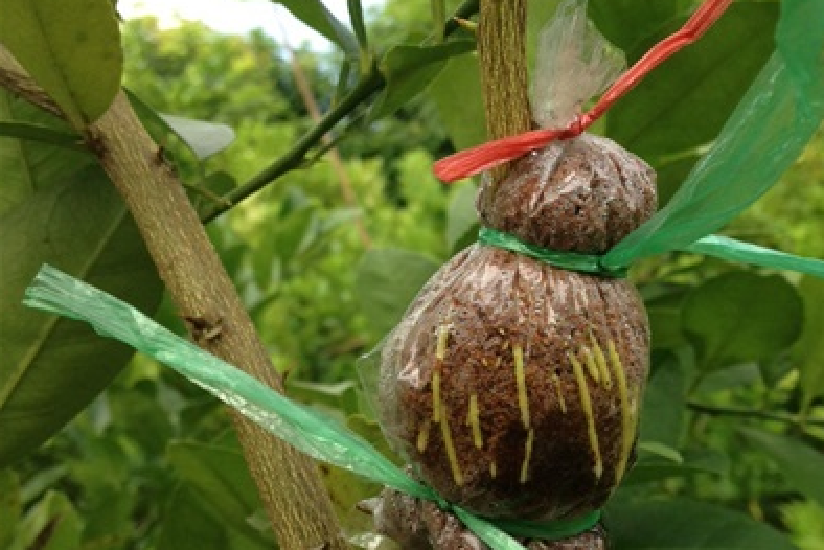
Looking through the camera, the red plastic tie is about fifty-one centimetres away.
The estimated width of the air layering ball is six centimetres.
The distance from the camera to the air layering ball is forty-nine centimetres.
